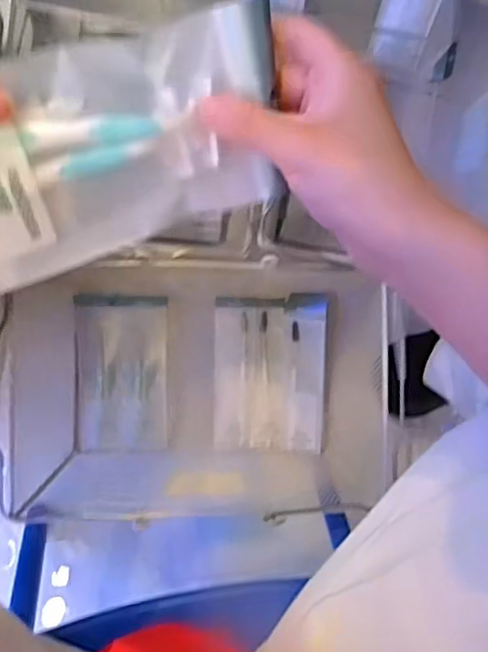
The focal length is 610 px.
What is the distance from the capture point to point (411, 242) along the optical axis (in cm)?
24.3

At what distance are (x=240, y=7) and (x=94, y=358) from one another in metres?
0.500

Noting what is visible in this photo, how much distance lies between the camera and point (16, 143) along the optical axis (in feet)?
0.802

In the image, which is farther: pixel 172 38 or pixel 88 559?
pixel 88 559

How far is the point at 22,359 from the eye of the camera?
679mm

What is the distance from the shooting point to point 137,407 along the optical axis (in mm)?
714

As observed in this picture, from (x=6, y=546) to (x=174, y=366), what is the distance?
0.932 feet

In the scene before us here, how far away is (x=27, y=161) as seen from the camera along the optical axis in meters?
0.248

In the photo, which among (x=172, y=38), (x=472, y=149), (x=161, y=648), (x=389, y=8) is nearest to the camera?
(x=172, y=38)

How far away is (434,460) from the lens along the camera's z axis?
0.404 meters

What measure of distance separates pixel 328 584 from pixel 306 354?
312 mm

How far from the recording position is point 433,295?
251mm

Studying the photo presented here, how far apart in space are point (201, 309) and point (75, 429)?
0.202 meters

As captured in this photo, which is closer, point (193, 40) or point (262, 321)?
point (193, 40)

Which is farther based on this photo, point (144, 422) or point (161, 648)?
point (144, 422)

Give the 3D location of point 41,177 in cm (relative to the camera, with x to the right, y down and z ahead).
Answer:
(-8.3, -6.1, 25.3)

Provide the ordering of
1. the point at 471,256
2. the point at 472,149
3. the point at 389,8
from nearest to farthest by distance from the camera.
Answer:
the point at 471,256 → the point at 389,8 → the point at 472,149

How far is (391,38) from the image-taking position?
0.500 m

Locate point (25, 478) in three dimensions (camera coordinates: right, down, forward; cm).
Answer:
(-24.2, 17.0, 69.0)

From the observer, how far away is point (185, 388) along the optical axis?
72.0 centimetres

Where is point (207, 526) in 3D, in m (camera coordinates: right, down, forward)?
(-0.041, 0.235, 0.719)

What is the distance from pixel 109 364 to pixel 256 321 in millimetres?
177

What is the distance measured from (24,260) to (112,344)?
44.8cm
